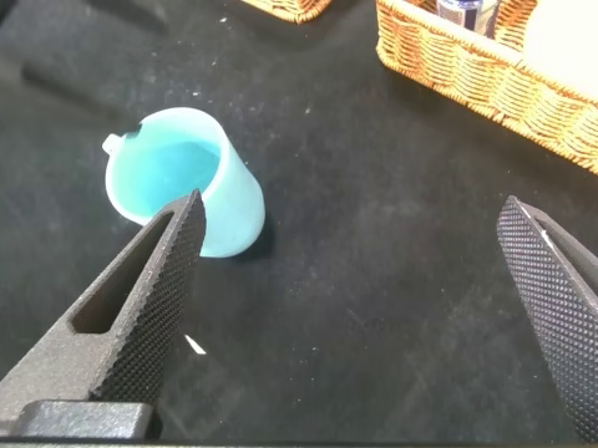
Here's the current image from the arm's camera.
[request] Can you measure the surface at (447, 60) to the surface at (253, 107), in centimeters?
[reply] Best guess: 16.7 cm.
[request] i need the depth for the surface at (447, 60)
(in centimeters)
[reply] About 28.9 cm.
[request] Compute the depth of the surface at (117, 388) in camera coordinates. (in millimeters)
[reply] Somewhere near 74 mm.
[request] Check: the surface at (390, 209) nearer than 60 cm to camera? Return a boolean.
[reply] true
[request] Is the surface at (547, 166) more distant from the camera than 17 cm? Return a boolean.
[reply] true
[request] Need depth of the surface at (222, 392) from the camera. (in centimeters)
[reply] Depth: 28.0 cm.
